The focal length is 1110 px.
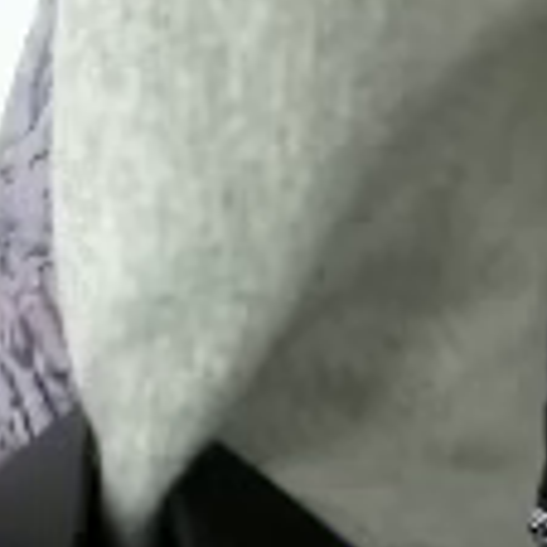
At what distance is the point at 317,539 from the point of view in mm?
120

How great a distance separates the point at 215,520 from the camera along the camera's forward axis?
0.126m

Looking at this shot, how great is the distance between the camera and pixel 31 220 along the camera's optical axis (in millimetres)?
702

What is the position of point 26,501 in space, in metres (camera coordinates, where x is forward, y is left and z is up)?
(0.122, 0.028, -0.026)

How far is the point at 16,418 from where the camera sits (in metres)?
0.740

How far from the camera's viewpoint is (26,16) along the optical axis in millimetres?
682

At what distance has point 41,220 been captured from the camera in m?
0.697

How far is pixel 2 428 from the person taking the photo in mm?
753

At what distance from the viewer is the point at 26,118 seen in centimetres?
69.4

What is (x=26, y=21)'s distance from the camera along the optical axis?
0.682m
